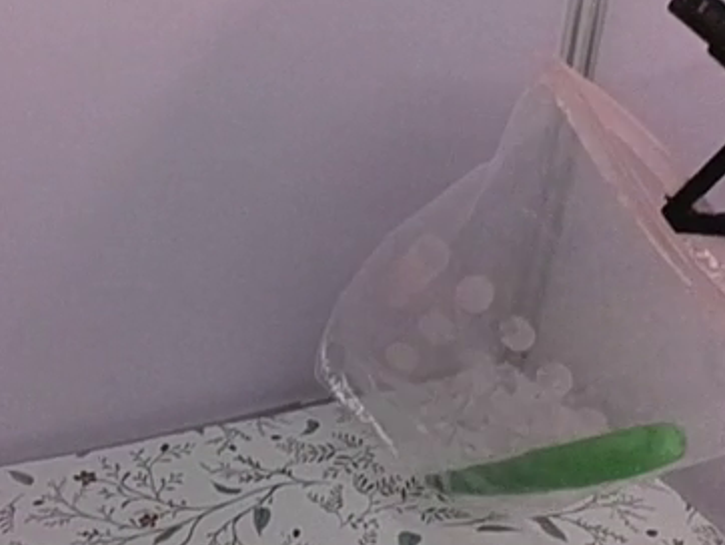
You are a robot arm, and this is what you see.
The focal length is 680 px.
Say the depth of pixel [363, 539]. Answer in millimeters. 510 millimetres
Which is at less depth: pixel [597, 45] or pixel [289, 189]? pixel [289, 189]
What's the depth to pixel [581, 27]? Answer in millimeters. 692 millimetres
Give the depth of pixel [337, 43] relative to the camera. Answer in millimeters. 566 millimetres
200 millimetres — is pixel [183, 71] closer than that to the camera? no
How far is pixel [289, 189] from pixel [363, 539]? Answer in millimeters. 304 millimetres
Between pixel [183, 71] and pixel [213, 305], what's the distance? Answer in millimeters. 209 millimetres
